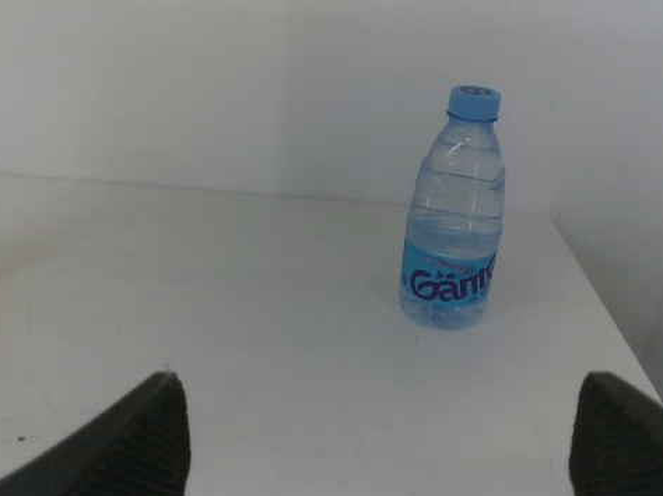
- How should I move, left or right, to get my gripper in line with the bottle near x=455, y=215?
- Right
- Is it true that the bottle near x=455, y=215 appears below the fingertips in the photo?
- No
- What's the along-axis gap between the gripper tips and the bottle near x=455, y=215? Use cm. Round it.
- About 29 centimetres
